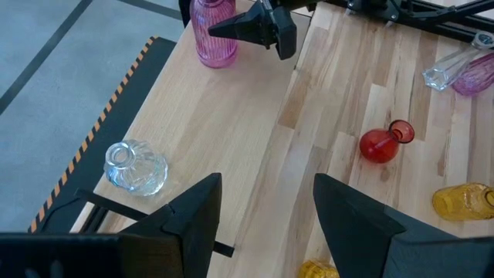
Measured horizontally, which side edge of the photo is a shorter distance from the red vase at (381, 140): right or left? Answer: Right.
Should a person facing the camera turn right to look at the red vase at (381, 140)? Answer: No.
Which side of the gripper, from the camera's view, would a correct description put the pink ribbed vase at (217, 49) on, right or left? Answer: Left.
